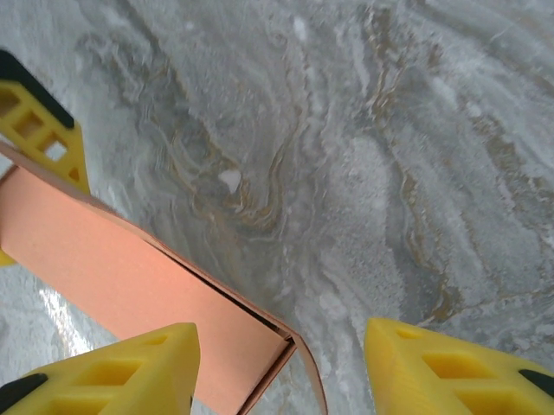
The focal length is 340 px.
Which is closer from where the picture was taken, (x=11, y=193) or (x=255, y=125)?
(x=11, y=193)

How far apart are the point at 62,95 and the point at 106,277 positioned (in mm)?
262

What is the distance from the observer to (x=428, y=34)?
34.3 centimetres

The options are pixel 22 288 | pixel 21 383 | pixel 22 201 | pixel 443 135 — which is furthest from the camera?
pixel 443 135

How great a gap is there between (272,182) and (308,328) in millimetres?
122

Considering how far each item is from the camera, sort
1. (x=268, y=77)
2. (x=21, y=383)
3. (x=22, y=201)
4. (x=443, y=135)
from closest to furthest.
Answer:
(x=21, y=383), (x=22, y=201), (x=443, y=135), (x=268, y=77)

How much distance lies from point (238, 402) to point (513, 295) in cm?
23.7

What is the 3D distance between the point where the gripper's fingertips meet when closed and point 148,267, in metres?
0.076

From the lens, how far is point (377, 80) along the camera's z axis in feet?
1.066

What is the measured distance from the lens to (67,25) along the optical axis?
34.8 cm

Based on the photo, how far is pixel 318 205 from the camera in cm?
28.5

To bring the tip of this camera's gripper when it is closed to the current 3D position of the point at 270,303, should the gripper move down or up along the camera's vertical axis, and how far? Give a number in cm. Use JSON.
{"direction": "down", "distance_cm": 3.8}

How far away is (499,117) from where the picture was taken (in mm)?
312

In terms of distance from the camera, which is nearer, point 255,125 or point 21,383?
point 21,383

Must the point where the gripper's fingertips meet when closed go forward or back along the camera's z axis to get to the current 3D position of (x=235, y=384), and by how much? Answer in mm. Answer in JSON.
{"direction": "forward", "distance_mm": 40}

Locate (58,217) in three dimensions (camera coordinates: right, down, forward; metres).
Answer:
(-0.097, 0.004, 0.148)

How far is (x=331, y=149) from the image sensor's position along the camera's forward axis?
0.302 metres

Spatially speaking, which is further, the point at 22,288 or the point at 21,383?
the point at 22,288

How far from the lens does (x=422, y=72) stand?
1.076 ft

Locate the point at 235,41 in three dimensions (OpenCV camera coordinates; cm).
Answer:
(-4.3, -16.9, 34.1)

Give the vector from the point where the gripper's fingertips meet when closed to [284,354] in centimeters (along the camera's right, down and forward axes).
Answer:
(0.1, 2.5, 4.6)

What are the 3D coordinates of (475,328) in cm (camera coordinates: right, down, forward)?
(14.9, 9.1, 25.3)

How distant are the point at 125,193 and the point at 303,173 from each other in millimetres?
154

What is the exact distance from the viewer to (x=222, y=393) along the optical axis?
0.436 ft

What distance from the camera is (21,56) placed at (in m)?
0.336

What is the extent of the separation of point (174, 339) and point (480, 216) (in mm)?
281

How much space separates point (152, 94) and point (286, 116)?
0.424ft
